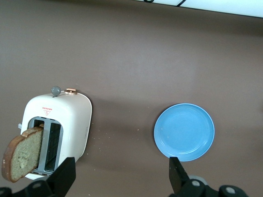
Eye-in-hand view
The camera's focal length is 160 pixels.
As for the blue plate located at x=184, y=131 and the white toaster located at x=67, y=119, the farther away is the blue plate.
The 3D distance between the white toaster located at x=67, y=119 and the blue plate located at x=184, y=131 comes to 37.3 cm.
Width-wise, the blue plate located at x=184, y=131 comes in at 20.0 cm.
